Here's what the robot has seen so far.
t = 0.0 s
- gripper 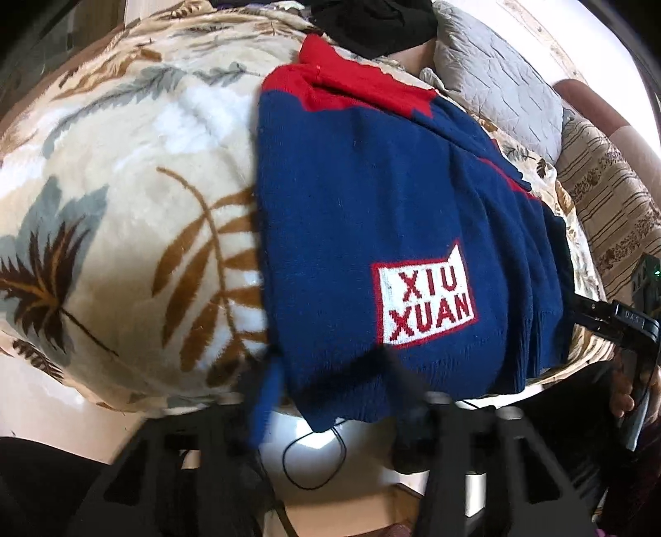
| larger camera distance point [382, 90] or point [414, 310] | point [382, 90] |
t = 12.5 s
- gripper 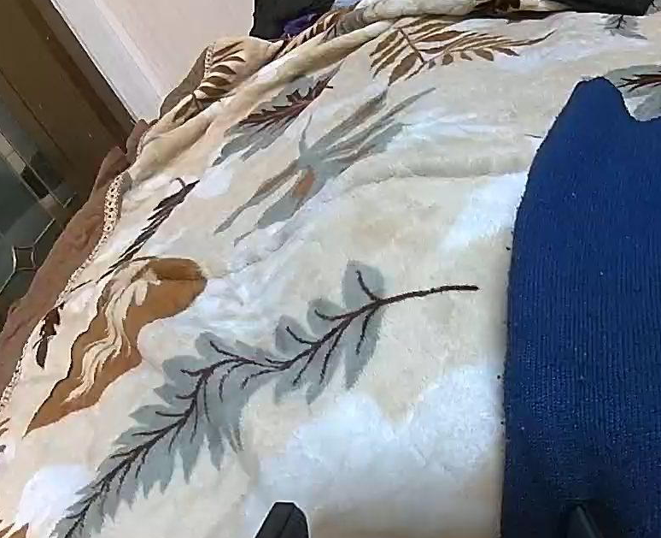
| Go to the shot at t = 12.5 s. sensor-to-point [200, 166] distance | 19.9 inches |
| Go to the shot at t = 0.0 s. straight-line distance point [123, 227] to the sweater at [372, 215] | 5.1 inches |
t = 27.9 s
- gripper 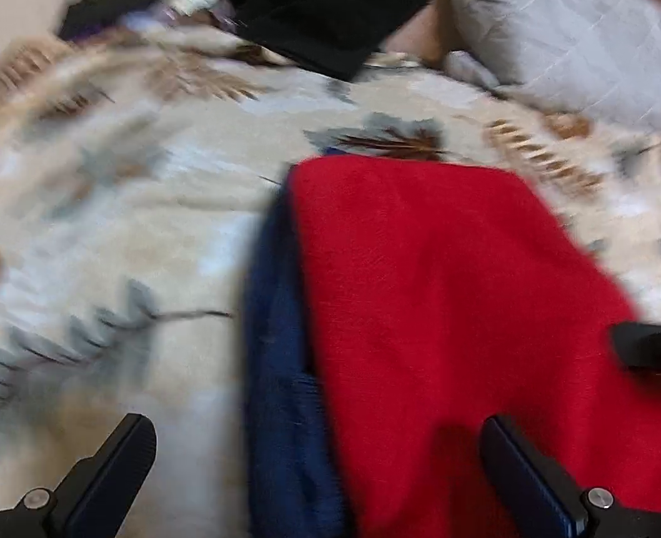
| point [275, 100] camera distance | 14.6 inches |
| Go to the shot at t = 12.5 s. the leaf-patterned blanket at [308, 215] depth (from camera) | 10.9 inches |
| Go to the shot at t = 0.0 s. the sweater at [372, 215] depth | 5.1 inches |
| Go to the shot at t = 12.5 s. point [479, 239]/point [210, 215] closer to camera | point [479, 239] |
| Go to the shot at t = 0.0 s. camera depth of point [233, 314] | 4.1 inches |
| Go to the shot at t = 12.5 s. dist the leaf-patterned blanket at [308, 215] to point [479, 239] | 3.9 inches |
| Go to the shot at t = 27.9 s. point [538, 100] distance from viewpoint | 17.4 inches |
